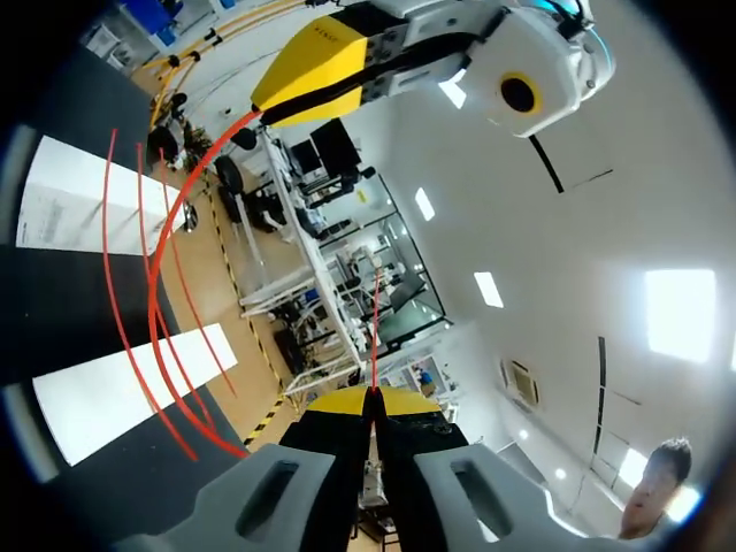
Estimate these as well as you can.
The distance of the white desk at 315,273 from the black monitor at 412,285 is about 83.0 centimetres.
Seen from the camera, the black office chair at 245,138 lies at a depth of 128.2 centimetres.
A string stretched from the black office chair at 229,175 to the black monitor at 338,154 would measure 116.6 centimetres.
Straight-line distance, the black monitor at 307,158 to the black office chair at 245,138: 95.1 centimetres.
